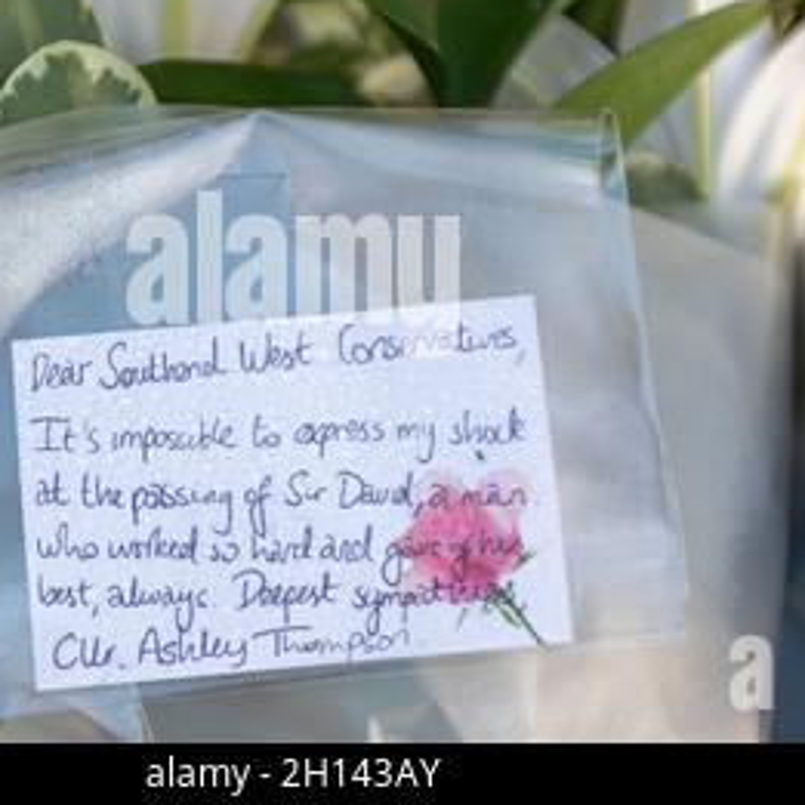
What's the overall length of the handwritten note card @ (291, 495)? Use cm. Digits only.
9.0

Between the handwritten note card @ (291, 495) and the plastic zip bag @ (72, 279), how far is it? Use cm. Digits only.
5.2

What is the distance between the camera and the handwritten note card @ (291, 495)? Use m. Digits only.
0.421

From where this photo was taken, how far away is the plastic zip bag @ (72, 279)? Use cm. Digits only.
42.1

